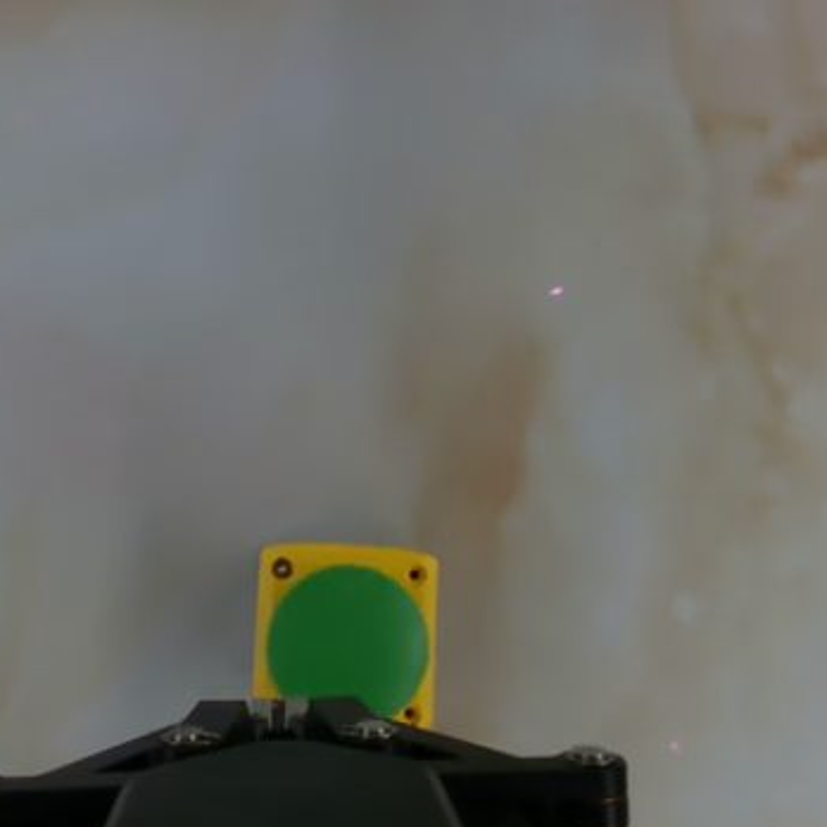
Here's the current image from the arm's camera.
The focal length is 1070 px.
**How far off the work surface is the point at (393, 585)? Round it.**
8 cm.

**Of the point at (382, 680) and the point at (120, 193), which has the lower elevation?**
The point at (120, 193).

